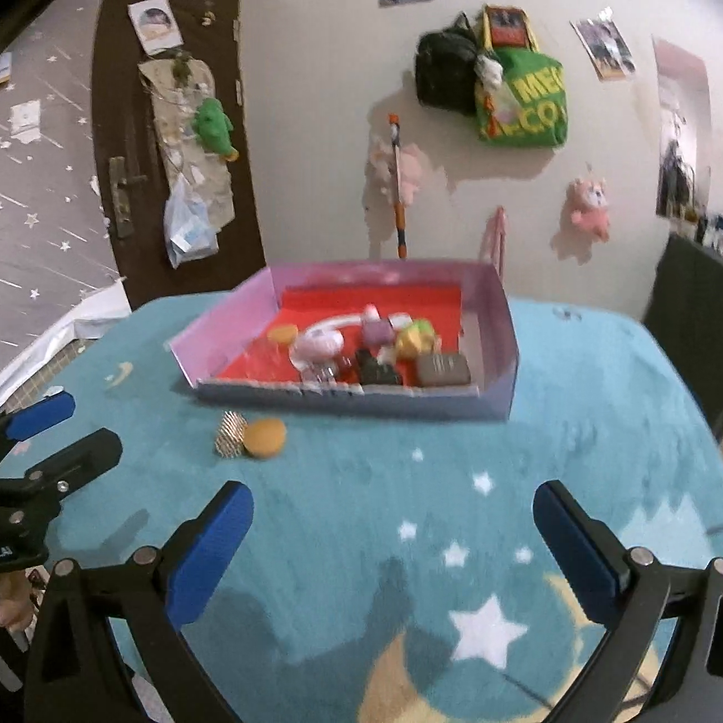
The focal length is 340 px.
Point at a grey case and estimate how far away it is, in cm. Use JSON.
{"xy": [444, 368], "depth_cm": 30.3}
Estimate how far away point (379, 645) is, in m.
0.143
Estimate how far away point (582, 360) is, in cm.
33.5
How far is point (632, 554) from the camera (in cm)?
6.0
